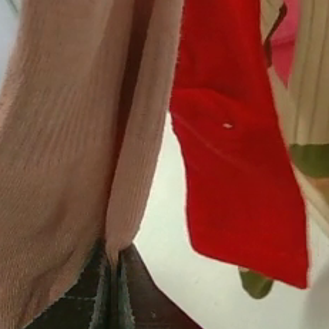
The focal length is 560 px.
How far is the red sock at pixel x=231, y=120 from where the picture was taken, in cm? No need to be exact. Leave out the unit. 23
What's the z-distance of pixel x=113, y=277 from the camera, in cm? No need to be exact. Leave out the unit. 12
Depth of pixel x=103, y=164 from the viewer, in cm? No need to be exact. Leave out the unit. 13
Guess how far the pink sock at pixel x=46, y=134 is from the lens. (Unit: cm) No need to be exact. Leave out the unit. 12
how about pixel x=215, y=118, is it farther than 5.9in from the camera yep
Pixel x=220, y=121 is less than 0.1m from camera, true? nope
